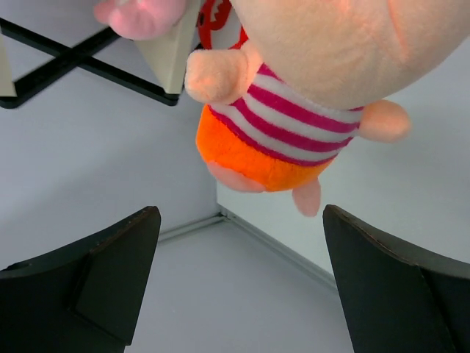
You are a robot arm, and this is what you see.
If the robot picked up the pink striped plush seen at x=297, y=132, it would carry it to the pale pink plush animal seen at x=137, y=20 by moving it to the left in the frame.
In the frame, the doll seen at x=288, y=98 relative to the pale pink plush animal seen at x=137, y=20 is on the right.
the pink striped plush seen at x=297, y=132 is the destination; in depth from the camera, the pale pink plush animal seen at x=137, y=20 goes closer
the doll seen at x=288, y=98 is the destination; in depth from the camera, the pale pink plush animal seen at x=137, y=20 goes closer
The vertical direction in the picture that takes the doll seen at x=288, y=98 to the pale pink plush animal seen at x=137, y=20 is up.
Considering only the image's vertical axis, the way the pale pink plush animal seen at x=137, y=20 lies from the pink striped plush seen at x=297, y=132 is up.
